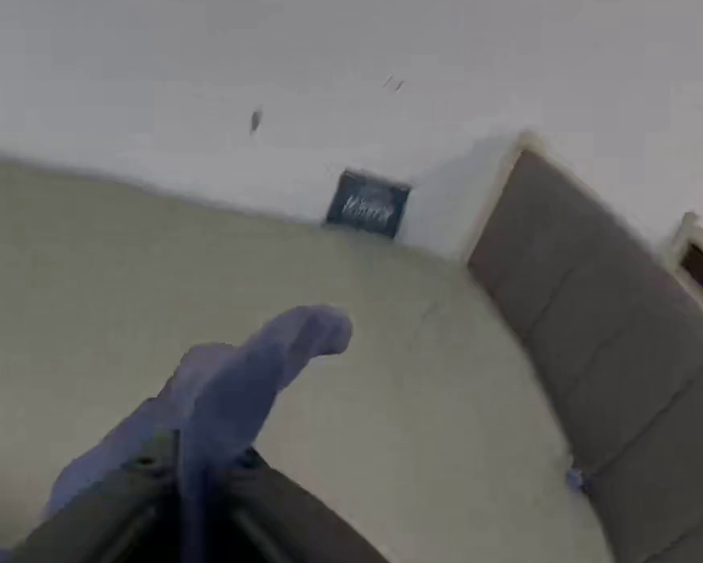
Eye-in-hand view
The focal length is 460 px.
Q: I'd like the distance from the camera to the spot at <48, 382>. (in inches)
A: 19.0
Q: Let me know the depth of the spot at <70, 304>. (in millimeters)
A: 614
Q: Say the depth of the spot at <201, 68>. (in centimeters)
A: 84.8
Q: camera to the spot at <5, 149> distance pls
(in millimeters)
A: 817
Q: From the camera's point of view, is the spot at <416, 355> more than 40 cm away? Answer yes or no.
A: Yes
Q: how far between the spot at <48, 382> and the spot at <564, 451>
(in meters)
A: 0.781
